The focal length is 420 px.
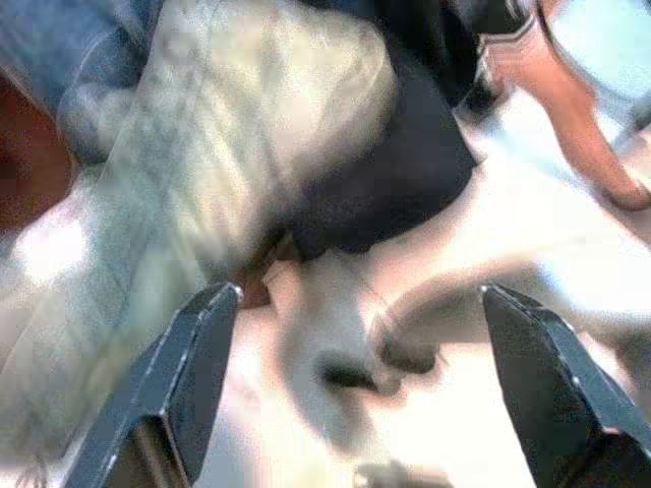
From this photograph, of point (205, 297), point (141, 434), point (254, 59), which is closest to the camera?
point (141, 434)

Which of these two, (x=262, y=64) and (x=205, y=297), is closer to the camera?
(x=205, y=297)

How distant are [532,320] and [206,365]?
0.226 ft

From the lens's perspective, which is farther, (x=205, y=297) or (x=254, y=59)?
(x=254, y=59)

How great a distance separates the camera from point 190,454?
0.251ft

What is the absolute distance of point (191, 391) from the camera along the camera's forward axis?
77mm

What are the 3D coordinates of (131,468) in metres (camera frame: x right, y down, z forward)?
(-0.030, 0.035, 0.063)

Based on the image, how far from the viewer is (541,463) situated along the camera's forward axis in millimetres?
80

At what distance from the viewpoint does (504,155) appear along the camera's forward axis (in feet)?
2.877

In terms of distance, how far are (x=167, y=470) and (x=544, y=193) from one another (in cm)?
93.0

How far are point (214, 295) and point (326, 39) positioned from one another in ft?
0.585

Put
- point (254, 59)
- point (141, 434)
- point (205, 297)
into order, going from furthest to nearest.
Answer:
1. point (254, 59)
2. point (205, 297)
3. point (141, 434)

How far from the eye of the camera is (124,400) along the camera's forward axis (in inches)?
2.68

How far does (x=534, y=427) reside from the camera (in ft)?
0.274

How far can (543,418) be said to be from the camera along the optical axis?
8.0cm

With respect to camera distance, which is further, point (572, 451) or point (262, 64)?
point (262, 64)

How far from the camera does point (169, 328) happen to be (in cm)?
8.6

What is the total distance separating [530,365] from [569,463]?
1.9cm

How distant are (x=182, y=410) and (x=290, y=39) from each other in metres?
0.203

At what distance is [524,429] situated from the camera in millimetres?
88

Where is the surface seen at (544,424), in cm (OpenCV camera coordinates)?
(4.2, 3.5, 8.0)

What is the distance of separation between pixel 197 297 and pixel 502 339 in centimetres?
7.6

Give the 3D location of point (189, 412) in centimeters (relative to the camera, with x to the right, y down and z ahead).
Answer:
(-2.5, 3.1, 7.6)
